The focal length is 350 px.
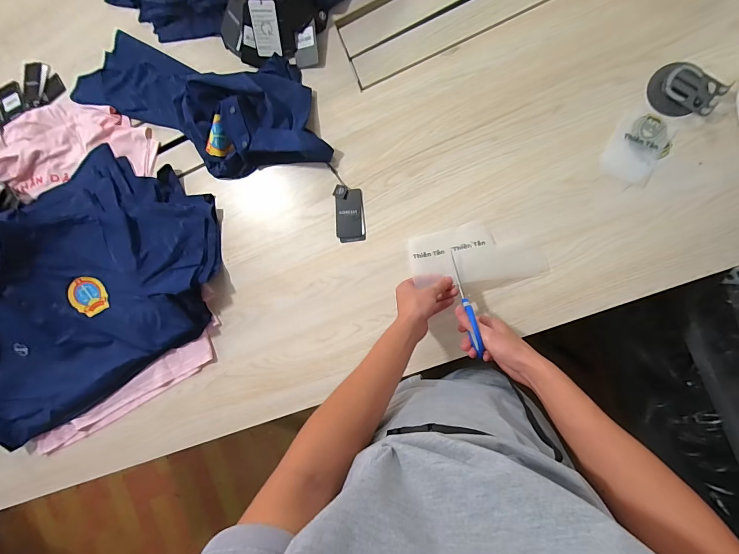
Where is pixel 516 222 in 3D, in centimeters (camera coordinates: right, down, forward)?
(25.7, -9.4, 61.0)

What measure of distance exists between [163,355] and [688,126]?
1020mm

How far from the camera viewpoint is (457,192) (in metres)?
0.623

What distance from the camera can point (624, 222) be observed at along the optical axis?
58.1cm

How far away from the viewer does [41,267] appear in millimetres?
660

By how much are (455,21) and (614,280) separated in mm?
533

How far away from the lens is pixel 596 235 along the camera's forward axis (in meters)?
0.590

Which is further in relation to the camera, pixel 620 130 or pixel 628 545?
pixel 620 130

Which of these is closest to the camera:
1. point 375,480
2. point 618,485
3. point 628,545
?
point 628,545

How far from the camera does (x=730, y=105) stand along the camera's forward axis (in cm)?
54.8

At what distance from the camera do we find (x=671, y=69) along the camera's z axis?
0.557 meters

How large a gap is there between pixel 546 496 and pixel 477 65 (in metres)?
0.643

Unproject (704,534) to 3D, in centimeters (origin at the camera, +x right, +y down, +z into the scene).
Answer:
(29.3, 22.5, 30.5)

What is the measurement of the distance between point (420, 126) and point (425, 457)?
1.748ft

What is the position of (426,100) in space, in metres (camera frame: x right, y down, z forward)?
(0.102, -0.313, 0.624)

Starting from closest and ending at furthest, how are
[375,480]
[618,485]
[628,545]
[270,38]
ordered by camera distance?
[628,545], [375,480], [618,485], [270,38]

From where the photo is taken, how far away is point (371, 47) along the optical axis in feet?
2.180

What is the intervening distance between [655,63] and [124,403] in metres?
1.154

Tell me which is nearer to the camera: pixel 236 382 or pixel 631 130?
pixel 631 130

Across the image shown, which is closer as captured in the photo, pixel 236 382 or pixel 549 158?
pixel 549 158

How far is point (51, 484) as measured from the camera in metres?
0.775

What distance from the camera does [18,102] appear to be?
766mm

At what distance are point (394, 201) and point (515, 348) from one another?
0.324 meters
